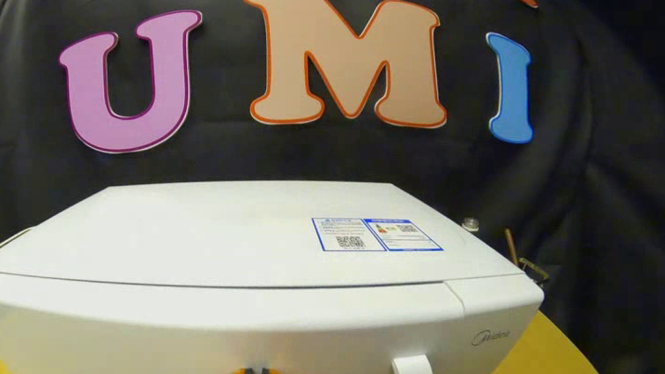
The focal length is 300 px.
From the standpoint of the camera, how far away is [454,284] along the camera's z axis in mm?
149

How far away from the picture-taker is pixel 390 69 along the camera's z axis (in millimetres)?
485

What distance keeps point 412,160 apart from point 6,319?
59.1 centimetres

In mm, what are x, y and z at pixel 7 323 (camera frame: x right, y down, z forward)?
(-187, 80, 75)

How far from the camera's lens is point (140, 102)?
1.436ft

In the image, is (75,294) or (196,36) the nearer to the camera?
(75,294)

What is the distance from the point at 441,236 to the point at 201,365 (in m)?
0.193

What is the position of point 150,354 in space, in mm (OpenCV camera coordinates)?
(-83, 89, 99)

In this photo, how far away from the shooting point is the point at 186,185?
342 mm

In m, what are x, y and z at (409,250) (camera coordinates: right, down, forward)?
(0.052, 0.044, 0.187)

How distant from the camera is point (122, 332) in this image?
9.3 cm

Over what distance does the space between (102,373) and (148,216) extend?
0.156 m

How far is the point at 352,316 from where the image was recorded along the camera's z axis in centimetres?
11.7

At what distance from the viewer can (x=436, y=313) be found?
125mm

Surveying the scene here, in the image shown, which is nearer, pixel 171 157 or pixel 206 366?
pixel 206 366

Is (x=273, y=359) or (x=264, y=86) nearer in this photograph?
(x=273, y=359)

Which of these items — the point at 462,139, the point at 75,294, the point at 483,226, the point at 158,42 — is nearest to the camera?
the point at 75,294

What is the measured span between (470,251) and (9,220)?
0.844 m

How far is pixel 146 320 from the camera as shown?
0.095 m

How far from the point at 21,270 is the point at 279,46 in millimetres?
483

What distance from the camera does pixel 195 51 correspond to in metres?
0.427

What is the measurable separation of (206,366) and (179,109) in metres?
0.474

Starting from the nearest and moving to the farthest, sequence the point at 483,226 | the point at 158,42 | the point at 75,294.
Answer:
the point at 75,294, the point at 158,42, the point at 483,226
